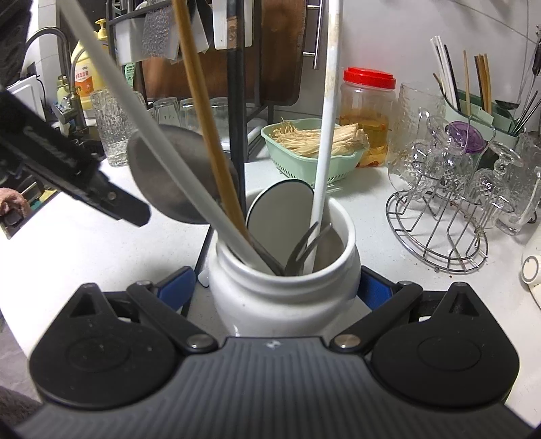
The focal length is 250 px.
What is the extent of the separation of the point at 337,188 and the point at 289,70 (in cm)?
22.6

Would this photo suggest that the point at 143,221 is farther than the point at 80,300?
Yes

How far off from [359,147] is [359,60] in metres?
0.217

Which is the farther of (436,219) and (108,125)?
(108,125)

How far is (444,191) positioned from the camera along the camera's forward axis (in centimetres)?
28.3

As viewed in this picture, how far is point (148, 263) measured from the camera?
9.79 inches

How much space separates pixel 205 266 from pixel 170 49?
1.193 feet

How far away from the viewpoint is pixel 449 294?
70mm

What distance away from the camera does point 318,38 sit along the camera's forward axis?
0.361 m

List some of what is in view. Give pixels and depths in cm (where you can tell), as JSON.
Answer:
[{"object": "wooden handle", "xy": [206, 135]}, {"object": "metal ladle", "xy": [157, 183]}, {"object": "fork", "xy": [295, 260]}, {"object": "white ceramic jar", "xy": [284, 290], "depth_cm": 8.4}]

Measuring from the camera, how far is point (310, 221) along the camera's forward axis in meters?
0.124

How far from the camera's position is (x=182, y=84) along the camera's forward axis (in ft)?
1.517

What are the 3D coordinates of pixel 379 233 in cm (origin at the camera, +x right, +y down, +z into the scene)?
(13.2, 3.2, 29.2)

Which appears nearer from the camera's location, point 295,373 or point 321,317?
point 295,373

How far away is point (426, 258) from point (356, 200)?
13.0cm

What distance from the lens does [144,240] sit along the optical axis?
275 mm

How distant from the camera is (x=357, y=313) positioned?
201mm

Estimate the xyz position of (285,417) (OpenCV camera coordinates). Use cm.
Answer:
(0.2, 3.8, 3.3)
